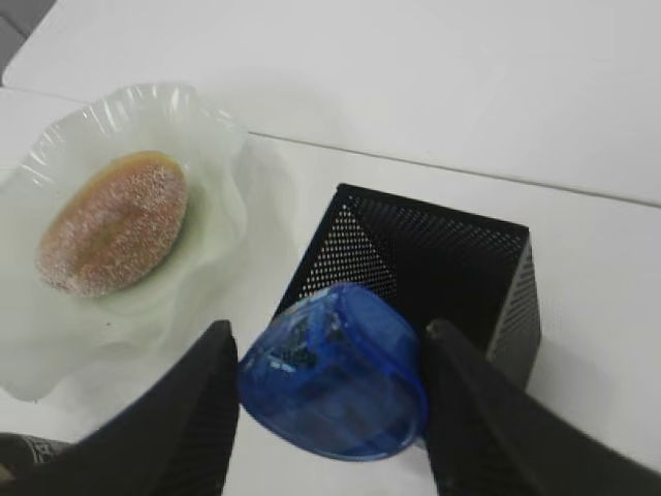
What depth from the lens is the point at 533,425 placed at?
0.075 meters

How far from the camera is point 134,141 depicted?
38.5 centimetres

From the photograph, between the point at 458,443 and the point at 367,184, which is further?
the point at 367,184

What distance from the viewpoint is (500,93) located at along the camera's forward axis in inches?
12.53

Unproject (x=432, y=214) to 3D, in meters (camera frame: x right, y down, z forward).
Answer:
(0.034, -0.005, 0.175)

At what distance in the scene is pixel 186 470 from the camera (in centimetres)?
8.0

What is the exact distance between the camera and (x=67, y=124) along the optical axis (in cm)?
37.9

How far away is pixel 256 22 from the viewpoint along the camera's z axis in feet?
1.478

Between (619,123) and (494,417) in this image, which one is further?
(619,123)

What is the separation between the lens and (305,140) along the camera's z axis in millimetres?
363

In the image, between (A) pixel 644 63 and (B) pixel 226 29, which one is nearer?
(A) pixel 644 63

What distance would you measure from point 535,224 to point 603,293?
0.048m

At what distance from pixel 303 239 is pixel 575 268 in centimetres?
15.6

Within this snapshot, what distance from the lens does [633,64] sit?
0.957 ft

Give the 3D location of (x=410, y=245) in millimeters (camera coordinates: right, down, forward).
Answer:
(32, 7, 206)

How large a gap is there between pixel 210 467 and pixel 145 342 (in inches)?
8.59

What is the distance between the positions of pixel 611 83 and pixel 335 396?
0.271 metres
